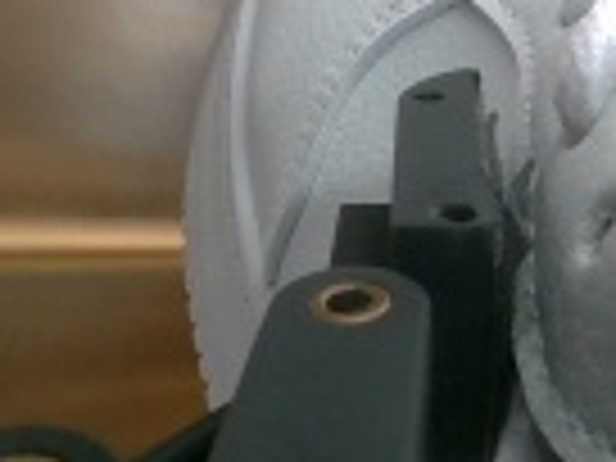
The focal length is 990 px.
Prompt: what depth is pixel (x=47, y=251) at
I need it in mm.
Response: 529

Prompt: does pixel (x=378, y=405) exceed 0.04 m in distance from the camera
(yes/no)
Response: Yes

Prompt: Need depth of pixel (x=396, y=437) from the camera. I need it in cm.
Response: 6.5

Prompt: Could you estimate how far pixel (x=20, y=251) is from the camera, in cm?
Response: 51.9

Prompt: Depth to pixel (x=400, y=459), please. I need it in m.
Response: 0.063

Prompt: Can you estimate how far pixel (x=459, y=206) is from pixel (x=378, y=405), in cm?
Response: 3.0

